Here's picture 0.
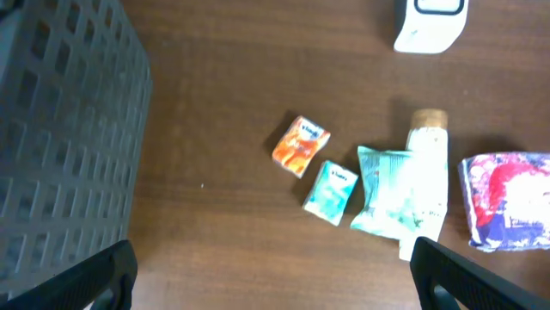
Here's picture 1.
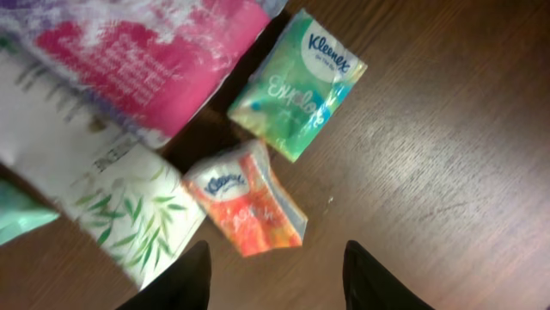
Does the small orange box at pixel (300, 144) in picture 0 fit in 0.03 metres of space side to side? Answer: No
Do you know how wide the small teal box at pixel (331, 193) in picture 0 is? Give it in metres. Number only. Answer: 0.052
